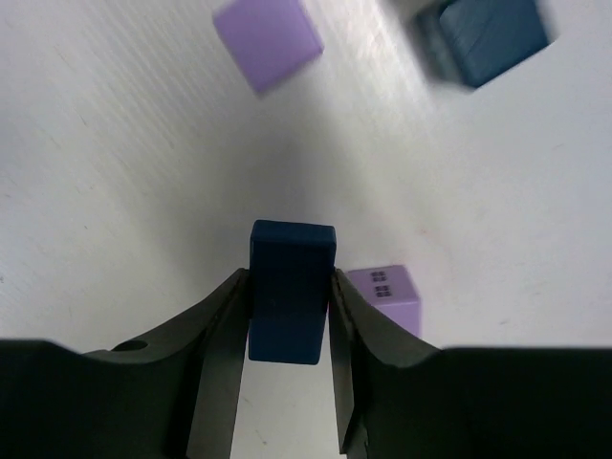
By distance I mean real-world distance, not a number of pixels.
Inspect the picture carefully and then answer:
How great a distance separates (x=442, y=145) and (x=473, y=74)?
4.1 cm

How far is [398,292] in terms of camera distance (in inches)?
6.66

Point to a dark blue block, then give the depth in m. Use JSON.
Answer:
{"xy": [289, 263], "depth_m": 0.133}

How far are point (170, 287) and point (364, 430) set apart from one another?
0.149 meters

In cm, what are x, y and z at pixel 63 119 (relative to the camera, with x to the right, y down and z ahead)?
(-10.2, -4.9, 15.6)

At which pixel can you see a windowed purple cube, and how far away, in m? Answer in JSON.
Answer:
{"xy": [387, 294], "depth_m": 0.169}

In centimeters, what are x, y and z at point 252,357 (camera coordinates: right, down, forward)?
(-2.2, 5.1, 15.5)

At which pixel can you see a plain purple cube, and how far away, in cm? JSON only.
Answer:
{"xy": [266, 40], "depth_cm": 13.1}

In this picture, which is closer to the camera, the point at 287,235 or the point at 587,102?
the point at 287,235

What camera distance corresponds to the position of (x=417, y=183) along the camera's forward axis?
0.169 m

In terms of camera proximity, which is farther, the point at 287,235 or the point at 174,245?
the point at 174,245

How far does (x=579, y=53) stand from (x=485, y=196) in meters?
0.065

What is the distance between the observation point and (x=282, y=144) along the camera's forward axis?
161 mm

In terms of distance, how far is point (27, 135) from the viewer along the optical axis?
0.520 ft

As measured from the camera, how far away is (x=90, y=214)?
17.5 cm

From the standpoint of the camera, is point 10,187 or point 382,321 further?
point 10,187

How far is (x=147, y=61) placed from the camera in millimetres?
146

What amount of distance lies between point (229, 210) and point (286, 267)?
55mm

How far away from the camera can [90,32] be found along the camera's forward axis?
5.57 inches

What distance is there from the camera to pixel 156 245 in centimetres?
18.3
